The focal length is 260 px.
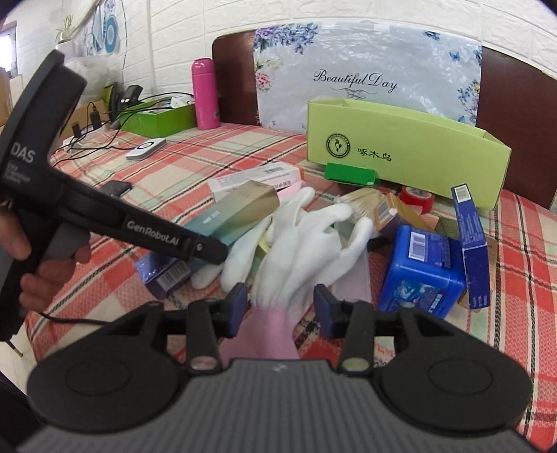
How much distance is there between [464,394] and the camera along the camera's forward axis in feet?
0.12

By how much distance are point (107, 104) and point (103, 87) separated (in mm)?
131

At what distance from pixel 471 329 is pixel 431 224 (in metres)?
0.14

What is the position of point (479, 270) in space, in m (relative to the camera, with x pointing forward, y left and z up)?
(0.129, -0.129, -0.029)

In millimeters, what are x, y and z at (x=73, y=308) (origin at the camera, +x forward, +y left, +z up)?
(181, 196, -79)

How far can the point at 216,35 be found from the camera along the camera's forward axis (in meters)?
0.56

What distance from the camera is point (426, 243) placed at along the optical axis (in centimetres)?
16.9

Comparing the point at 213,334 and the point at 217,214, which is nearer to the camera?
the point at 213,334

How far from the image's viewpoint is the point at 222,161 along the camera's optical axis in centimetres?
43.1

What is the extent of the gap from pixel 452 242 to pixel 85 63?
1410mm

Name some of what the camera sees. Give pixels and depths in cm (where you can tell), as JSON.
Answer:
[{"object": "pink cuff", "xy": [269, 336]}, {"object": "blue jar", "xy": [418, 265], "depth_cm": 15.3}]

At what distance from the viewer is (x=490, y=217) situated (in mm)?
270

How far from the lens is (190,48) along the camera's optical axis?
63.9 centimetres

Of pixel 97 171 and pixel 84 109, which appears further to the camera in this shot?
pixel 84 109

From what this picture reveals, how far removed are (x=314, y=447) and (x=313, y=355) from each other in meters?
0.14

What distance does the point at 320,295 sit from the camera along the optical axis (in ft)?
0.37

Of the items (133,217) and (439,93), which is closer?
(133,217)

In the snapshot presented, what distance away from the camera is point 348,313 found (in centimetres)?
9.3
